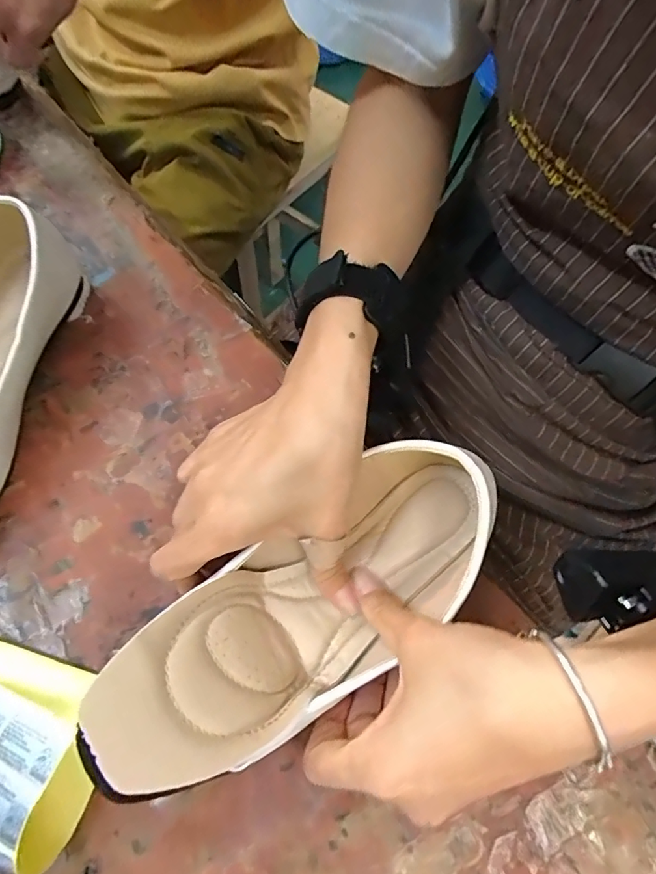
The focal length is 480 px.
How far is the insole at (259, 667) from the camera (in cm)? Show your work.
Opposite edges: (87, 771), (475, 503)
Real span across the line of sight: about 23.8 cm
Span in pixels = sqrt((475 - 87)^2 + (771 - 503)^2) = 472 px
Depth = focal length * real span / span in pixels = 480 * 23.8 / 472 = 24.2 cm
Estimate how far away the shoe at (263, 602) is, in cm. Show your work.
Opposite edges: (91, 779), (491, 471)
Real span across the line of sight: about 25.3 cm
Span in pixels = sqrt((491 - 91)^2 + (779 - 471)^2) = 505 px
Depth = focal length * real span / span in pixels = 480 * 25.3 / 505 = 24.0 cm
